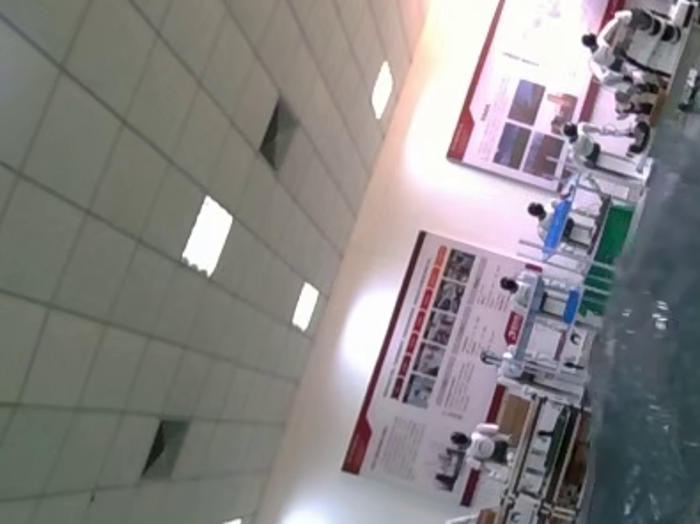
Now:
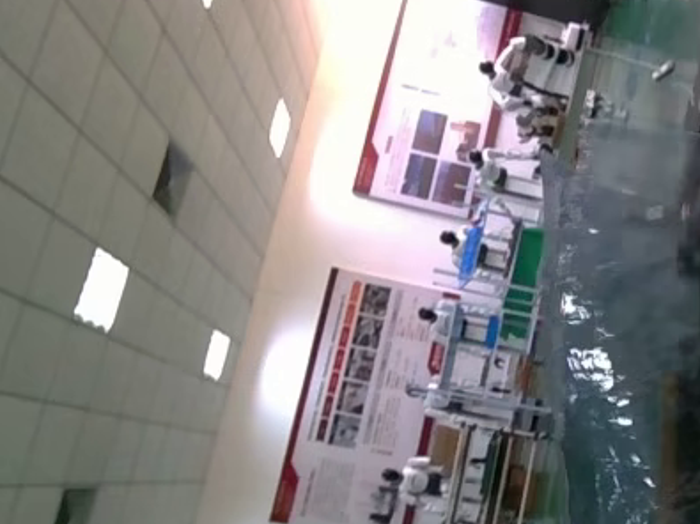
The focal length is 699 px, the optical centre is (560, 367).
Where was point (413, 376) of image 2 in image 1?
[490, 343]
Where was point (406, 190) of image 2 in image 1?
[498, 159]
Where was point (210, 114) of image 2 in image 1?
[317, 72]
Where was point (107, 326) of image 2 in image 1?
[209, 271]
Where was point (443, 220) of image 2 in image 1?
[533, 191]
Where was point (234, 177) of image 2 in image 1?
[335, 136]
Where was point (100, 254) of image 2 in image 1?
[208, 202]
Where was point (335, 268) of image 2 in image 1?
[423, 231]
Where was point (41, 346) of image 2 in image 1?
[150, 284]
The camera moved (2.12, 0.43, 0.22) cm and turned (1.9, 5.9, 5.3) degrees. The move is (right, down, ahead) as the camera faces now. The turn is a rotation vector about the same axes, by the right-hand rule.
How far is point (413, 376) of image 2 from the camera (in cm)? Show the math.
In image 1: (490, 343)
Lens distortion: small
Without the rotation = (490, 343) rotated by (-1.9, -5.9, -5.3) degrees = (416, 376)
Disparity in x = 416 - 413 = 3 px, too small to triangulate
Estimated depth: about 771.4 cm
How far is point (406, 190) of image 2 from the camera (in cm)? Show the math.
In image 1: (498, 159)
Lens distortion: small
Without the rotation = (498, 159) rotated by (-1.9, -5.9, -5.3) degrees = (407, 191)
Disparity in x = 407 - 406 = 1 px, too small to triangulate
Estimated depth: about 793.7 cm
